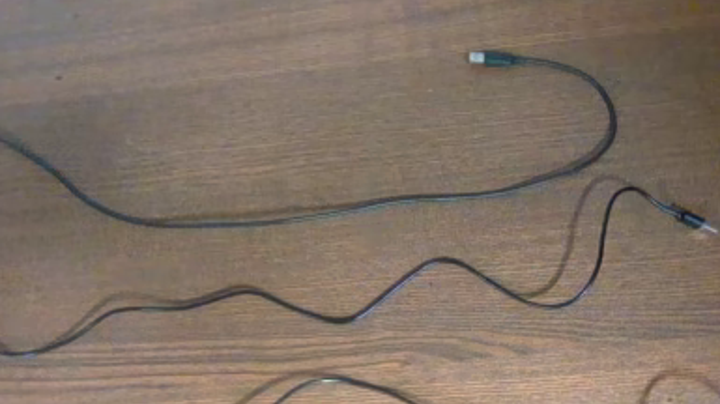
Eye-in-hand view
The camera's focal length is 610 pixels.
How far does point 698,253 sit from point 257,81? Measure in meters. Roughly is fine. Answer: 0.41
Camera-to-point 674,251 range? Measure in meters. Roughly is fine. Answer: 0.47
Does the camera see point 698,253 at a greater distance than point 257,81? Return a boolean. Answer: False
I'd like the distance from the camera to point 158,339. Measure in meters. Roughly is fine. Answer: 0.51
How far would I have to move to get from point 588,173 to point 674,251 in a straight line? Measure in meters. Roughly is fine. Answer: 0.09
